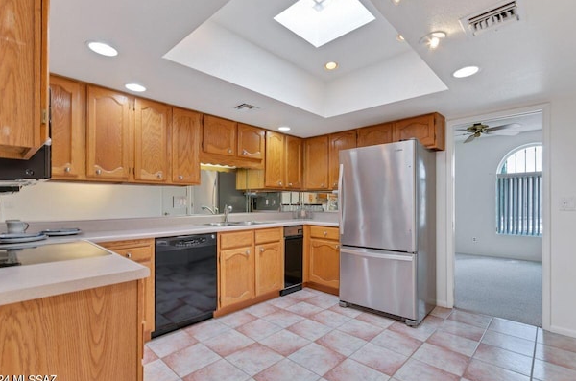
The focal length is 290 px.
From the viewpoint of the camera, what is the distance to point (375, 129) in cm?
353

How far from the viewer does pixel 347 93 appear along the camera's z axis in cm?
304

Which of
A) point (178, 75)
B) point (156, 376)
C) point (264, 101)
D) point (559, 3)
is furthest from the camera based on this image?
point (264, 101)

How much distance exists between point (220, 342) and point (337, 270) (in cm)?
159

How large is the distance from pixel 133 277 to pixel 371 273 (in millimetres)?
2383

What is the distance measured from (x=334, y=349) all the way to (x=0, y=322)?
2.00 meters

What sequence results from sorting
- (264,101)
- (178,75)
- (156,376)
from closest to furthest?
(156,376), (178,75), (264,101)

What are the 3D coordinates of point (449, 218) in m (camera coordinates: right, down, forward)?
(1.75, 0.30, 3.20)

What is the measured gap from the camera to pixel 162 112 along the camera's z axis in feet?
9.06

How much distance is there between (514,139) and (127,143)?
6.64 meters

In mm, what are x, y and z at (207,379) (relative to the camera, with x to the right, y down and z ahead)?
(-508, 1195, 1814)

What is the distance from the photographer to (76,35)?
165cm

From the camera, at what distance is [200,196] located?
3297 millimetres

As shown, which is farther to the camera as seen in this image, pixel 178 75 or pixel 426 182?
pixel 426 182

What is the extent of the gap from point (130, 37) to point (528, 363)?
3.36 m

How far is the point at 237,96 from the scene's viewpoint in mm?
2589

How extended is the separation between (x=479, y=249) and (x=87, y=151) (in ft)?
22.7

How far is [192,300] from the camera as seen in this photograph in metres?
2.57

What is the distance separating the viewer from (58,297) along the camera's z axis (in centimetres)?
91

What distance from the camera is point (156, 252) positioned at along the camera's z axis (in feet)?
7.72

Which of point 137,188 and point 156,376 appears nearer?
point 156,376

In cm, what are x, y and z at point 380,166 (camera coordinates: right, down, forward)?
(89, -23, 285)

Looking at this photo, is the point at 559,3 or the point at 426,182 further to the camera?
the point at 426,182
